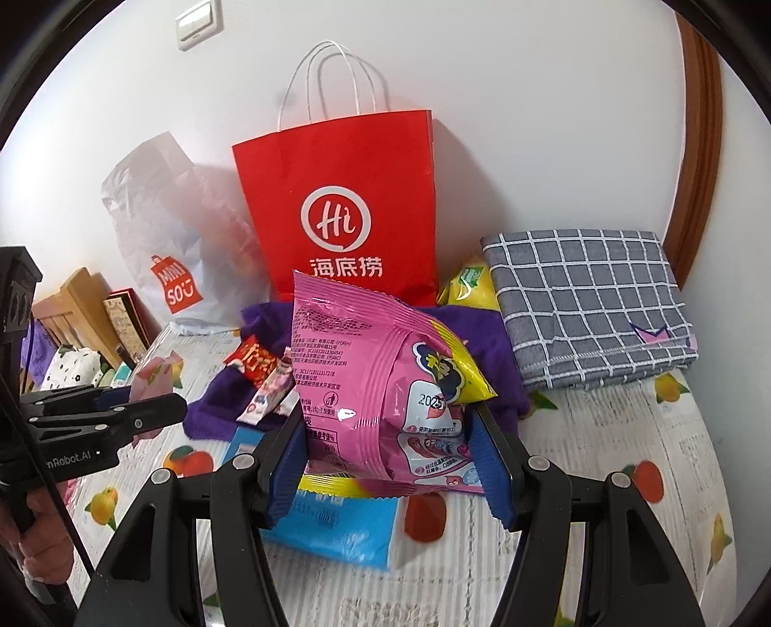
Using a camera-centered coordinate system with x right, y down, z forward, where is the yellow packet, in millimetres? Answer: (104, -57, 385)
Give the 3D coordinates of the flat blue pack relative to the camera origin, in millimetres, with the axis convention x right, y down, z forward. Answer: (-38, 135, 168)
